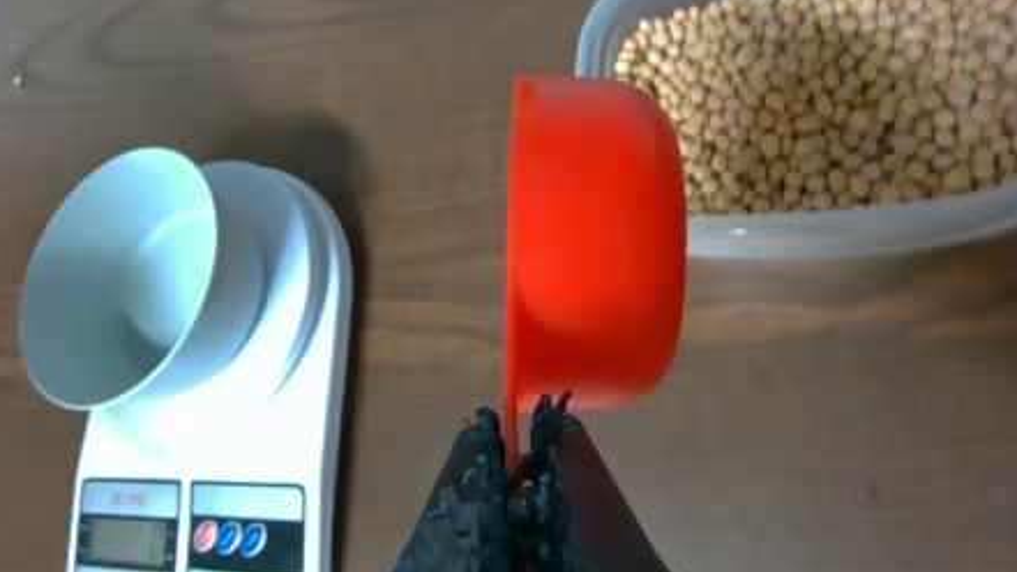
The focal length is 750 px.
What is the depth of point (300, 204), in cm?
36.8
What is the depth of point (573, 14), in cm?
38.1
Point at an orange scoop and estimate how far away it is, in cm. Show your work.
Pixel: (596, 206)
Opposite edges: (509, 266), (684, 271)
Apparent size = sqrt((684 - 509)^2 + (271 - 266)^2) = 175 px
Real size: about 2.3 cm
Distance = focal length * real size / apparent size = 750 * 2.3 / 175 = 9.9 cm
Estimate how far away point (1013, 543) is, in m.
0.239
